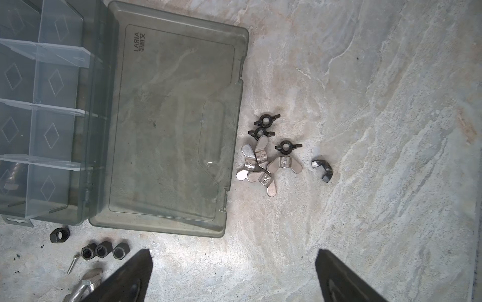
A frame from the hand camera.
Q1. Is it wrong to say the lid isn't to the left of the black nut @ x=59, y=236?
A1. no

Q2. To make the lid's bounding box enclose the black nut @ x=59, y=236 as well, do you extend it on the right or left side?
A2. left

